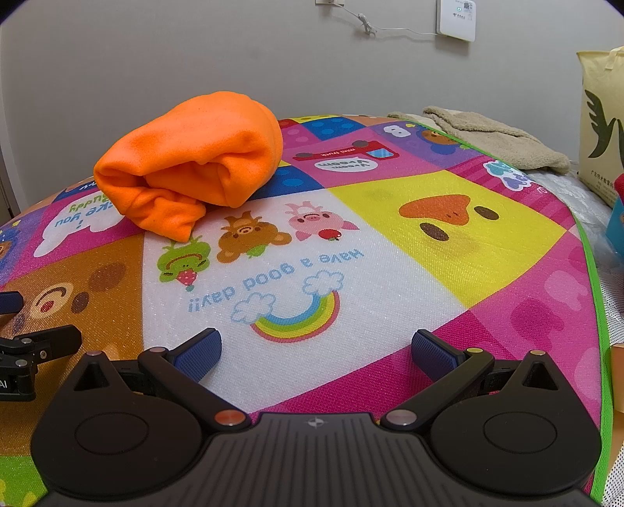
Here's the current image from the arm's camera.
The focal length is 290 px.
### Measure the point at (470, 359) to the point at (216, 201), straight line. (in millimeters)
It comes to 210 mm.

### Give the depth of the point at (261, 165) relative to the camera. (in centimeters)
Somewhere near 21.3 cm.

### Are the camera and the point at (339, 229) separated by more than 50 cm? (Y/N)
N

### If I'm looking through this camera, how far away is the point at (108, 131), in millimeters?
About 736 mm.

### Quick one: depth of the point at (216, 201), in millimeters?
It's 221 mm away.

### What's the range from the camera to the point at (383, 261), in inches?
Its depth is about 7.6 in.

